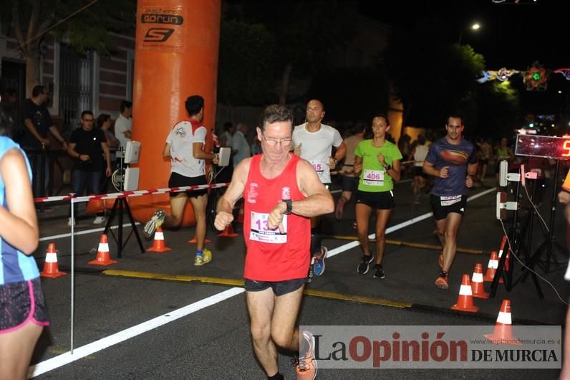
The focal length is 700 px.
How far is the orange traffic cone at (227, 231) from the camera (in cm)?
1196.1
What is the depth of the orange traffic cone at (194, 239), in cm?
1120.3
